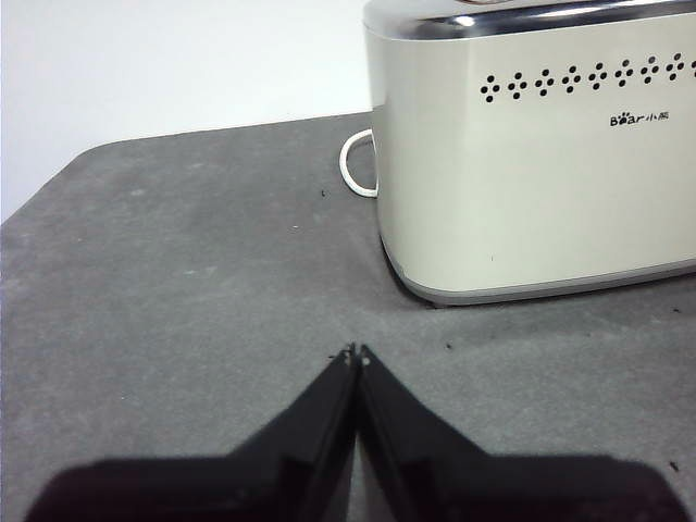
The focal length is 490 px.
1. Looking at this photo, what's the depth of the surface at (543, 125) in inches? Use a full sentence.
In camera coordinates, the surface at (543, 125) has a depth of 9.9 inches.
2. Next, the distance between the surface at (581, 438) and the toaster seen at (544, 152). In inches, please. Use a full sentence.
distance from the surface at (581, 438) to the toaster seen at (544, 152) is roughly 5.7 inches
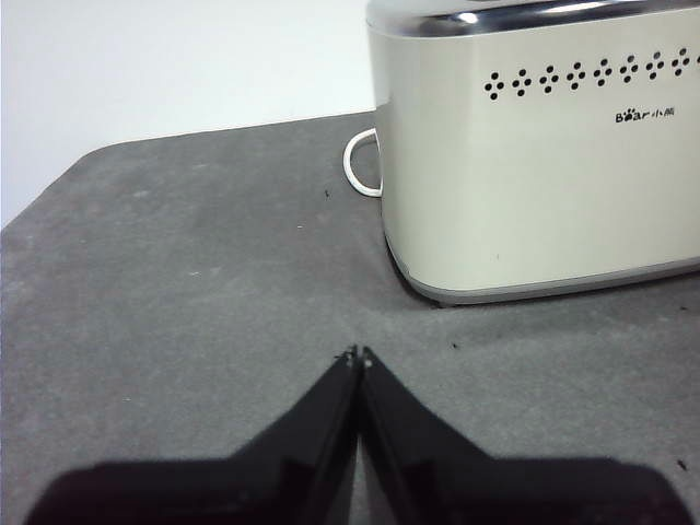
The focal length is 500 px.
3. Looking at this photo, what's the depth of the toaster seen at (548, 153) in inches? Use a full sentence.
In camera coordinates, the toaster seen at (548, 153) has a depth of 10.3 inches.
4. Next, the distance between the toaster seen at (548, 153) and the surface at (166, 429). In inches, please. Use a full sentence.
distance from the toaster seen at (548, 153) to the surface at (166, 429) is roughly 10.0 inches
